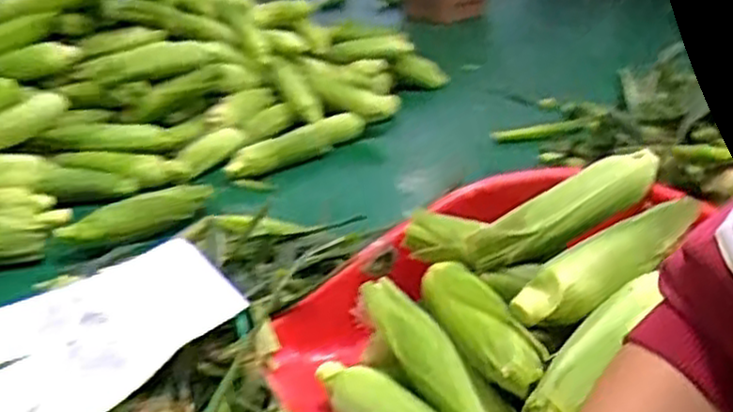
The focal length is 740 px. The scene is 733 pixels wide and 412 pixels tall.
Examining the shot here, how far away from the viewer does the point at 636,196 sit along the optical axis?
0.767m

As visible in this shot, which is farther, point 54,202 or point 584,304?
point 54,202

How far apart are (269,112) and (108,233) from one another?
0.563 metres

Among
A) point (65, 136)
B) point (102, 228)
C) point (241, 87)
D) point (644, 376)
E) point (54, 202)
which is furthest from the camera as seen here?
point (241, 87)

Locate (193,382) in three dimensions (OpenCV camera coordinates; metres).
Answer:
(-0.175, 0.178, 0.744)

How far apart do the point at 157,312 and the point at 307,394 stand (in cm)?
18.0

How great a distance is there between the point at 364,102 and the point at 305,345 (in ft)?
3.336

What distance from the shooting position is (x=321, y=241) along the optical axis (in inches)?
37.85

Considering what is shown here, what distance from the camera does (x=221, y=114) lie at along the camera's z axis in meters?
1.495

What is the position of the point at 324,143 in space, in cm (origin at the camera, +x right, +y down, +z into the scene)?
(-8.6, -12.9, 152.3)

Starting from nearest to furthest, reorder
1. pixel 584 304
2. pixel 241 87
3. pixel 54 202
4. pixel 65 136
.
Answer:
pixel 584 304 < pixel 54 202 < pixel 65 136 < pixel 241 87

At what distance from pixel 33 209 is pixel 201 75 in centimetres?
47.6

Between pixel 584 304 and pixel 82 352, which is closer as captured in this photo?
pixel 584 304

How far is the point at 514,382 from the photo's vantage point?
0.605 meters

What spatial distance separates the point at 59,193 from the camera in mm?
1222

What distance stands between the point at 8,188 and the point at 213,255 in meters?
0.537

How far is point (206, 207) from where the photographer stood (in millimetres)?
1211

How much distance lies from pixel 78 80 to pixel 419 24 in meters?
1.462

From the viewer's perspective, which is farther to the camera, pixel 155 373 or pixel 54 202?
pixel 54 202

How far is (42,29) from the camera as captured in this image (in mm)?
1348

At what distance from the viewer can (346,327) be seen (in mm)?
796

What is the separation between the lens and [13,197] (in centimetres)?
115.8

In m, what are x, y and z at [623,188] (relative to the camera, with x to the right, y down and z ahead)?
(0.265, -0.018, 0.762)
